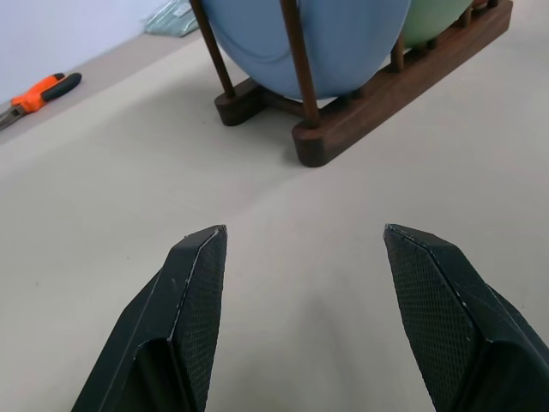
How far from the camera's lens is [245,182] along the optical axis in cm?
20.3

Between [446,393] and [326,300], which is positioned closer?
[446,393]

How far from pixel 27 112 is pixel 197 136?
327 millimetres

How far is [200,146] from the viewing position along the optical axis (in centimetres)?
24.9

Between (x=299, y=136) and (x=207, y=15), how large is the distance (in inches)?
4.23

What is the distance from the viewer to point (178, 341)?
6.2 centimetres

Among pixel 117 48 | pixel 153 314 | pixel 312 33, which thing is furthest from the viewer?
pixel 117 48

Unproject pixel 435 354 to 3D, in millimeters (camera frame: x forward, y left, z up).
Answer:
(73, -35, -32)

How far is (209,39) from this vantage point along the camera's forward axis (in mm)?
227

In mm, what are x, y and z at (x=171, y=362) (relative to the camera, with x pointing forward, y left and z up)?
(61, 18, -28)

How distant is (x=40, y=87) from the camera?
458mm

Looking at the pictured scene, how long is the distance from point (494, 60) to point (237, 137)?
188 millimetres

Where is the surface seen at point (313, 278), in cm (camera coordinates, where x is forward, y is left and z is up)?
(14.1, -1.6, -3.0)

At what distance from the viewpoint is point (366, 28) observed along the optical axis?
15.6 cm

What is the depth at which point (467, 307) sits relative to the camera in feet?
0.204

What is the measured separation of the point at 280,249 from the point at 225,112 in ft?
0.447

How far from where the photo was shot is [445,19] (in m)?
0.200

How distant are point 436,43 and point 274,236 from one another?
6.89 inches

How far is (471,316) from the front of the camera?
0.199ft

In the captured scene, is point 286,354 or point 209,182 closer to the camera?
point 286,354

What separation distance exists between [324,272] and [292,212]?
0.141ft

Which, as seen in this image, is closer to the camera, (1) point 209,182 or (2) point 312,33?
(2) point 312,33

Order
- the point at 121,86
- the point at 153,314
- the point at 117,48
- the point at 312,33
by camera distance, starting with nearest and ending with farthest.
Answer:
the point at 153,314, the point at 312,33, the point at 121,86, the point at 117,48
